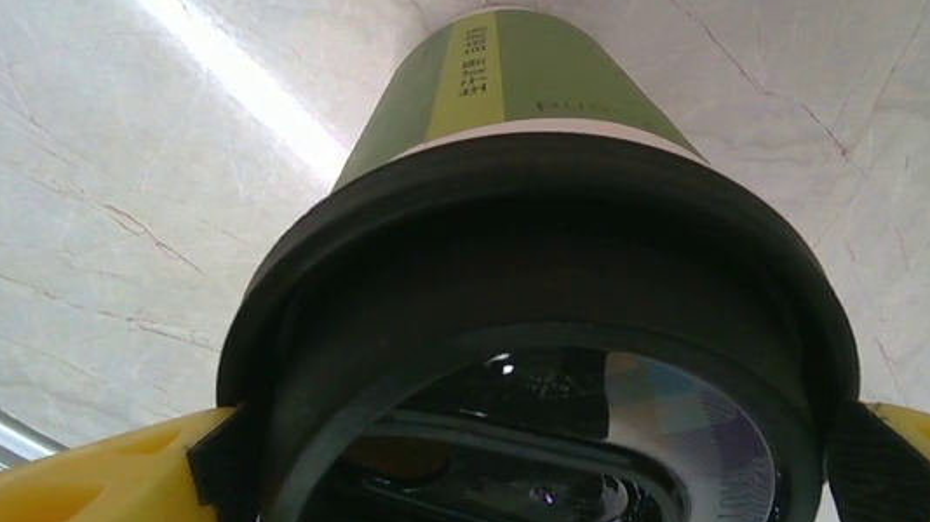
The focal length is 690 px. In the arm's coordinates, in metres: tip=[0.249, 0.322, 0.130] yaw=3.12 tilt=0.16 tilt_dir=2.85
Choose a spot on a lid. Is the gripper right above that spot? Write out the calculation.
Lid: at (544, 354)
Where the gripper would land: (546, 441)
Error right in the image ≈ -0.001 m
Error up in the image ≈ 0.022 m
Image right, in the arm's axes = (cos(yaw), sin(yaw)) = (cos(3.12), sin(3.12)) = (-1.000, 0.022)
Image up, in the arm's axes = (-sin(yaw), cos(yaw)) = (-0.022, -1.000)
Move = error right · image right + error up · image up = -0.001 · (-1.000, 0.022) + 0.022 · (-0.022, -1.000) = (0.001, -0.022) m
Goal = tip + move = (0.249, 0.322) + (0.001, -0.022) = (0.250, 0.300) m
Length of the move = √(0.001² + (-0.022)²) = 0.022 m
Lined up (within 0.02 m)? 0.022 ≥ 0.02, so no
